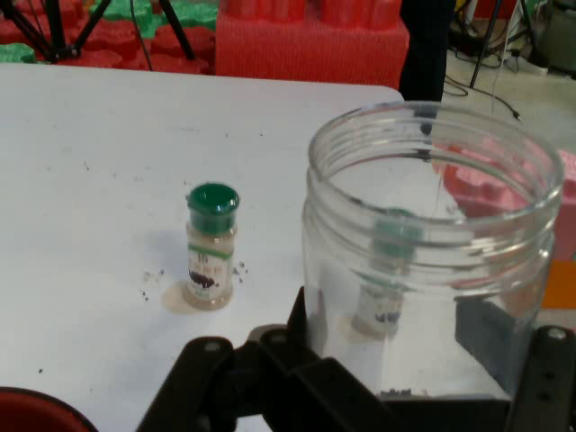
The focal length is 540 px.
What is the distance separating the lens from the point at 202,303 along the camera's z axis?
43.4cm

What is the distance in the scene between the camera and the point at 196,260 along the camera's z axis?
0.410 meters

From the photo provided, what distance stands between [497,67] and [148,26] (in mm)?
1683

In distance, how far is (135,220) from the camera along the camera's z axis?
0.522 metres

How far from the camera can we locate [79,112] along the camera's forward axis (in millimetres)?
681

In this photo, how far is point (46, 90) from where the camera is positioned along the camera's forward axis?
2.371ft

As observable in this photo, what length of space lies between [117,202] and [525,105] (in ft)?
6.220

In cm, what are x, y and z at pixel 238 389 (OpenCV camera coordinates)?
(-1.3, 4.3, 13.6)

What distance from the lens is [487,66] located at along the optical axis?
2343 millimetres

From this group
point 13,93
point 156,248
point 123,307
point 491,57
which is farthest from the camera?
point 491,57

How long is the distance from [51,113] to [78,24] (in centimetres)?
50.9

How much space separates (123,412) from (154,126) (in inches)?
15.51

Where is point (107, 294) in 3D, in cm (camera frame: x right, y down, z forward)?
(-14.6, 6.4, 44.3)

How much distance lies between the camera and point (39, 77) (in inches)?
29.54

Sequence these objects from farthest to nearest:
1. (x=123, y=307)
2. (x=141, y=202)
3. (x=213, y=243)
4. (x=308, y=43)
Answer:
1. (x=308, y=43)
2. (x=141, y=202)
3. (x=123, y=307)
4. (x=213, y=243)

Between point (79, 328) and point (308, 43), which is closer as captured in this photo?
point (79, 328)

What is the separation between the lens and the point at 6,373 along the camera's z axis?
378 mm

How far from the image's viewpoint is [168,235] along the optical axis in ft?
1.666

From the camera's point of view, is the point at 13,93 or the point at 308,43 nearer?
the point at 13,93

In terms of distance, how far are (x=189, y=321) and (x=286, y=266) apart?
103mm

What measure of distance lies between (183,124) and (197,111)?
41mm

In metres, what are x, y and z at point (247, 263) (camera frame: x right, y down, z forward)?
(-0.037, 0.043, 0.486)

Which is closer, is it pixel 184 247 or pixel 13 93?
pixel 184 247
